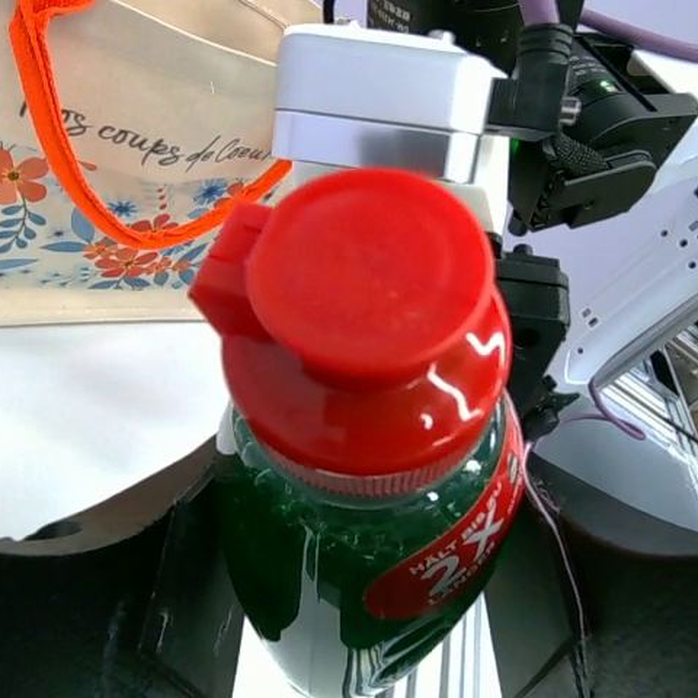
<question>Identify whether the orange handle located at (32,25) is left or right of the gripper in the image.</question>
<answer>Hmm, left.</answer>
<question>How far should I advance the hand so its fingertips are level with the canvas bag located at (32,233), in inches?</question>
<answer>Estimated 8.3in.</answer>
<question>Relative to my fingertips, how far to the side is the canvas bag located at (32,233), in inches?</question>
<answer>Approximately 8.7in left.</answer>
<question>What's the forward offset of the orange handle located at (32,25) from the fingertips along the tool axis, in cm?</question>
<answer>19.5cm or so.</answer>
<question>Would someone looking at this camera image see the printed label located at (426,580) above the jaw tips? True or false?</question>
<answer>False.</answer>
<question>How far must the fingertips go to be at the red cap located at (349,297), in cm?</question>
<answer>9.6cm in a straight line.</answer>
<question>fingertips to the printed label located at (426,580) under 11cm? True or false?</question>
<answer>True</answer>
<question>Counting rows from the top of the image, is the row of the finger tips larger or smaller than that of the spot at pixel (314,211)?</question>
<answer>The row number is larger for the finger tips.</answer>
